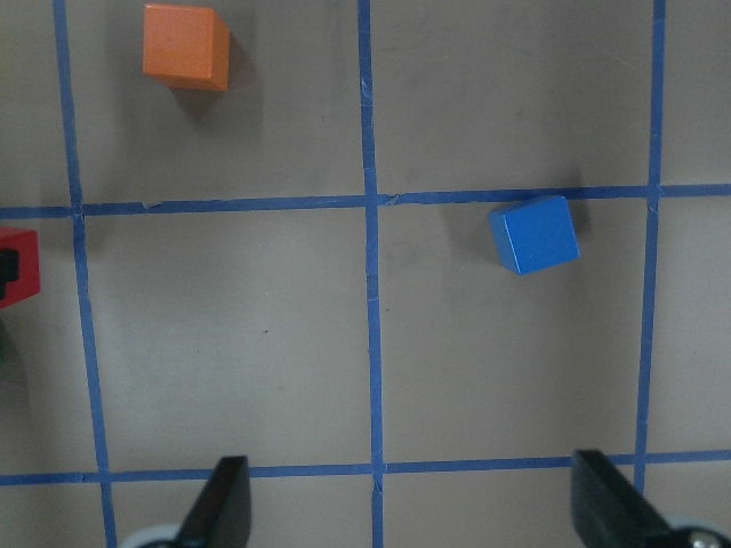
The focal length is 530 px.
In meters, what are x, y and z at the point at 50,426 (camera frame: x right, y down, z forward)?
(-0.286, 0.139, 0.468)

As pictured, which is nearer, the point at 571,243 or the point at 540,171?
the point at 571,243

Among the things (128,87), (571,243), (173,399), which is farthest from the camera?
(173,399)

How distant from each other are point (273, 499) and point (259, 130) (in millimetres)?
327

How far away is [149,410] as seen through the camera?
0.467 meters

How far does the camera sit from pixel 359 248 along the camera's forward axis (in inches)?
17.68

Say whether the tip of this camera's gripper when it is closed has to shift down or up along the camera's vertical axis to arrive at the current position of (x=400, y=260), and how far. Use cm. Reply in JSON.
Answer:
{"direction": "up", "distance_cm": 6.8}

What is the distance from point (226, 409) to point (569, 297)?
316mm

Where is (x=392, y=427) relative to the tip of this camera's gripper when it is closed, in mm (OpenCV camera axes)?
(7, 81, 312)

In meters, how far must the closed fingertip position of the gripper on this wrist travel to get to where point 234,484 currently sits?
0.054

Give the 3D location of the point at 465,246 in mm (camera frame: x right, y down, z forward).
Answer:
(79, -21, 450)

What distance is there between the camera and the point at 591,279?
1.493 ft

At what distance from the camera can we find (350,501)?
481mm

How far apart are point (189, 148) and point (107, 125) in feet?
0.225

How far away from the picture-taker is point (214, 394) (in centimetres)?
46.6

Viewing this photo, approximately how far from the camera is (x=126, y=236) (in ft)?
1.461

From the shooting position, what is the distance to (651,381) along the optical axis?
1.538ft

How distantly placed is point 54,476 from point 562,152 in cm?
53.1

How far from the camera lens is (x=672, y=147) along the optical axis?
440 millimetres

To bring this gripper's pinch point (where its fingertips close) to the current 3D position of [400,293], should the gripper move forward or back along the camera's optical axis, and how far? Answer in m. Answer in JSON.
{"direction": "forward", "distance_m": 0.295}

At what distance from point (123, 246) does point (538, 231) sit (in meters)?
0.339

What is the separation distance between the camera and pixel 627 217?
44.8cm

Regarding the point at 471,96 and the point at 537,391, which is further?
the point at 537,391

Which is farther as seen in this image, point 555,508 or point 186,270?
point 555,508

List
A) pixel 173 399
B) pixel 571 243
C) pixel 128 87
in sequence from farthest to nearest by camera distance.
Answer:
pixel 173 399 > pixel 128 87 > pixel 571 243

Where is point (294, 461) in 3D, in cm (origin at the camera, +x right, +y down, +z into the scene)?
(-7.0, 17.3, 47.5)

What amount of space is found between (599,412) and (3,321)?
1.734 feet
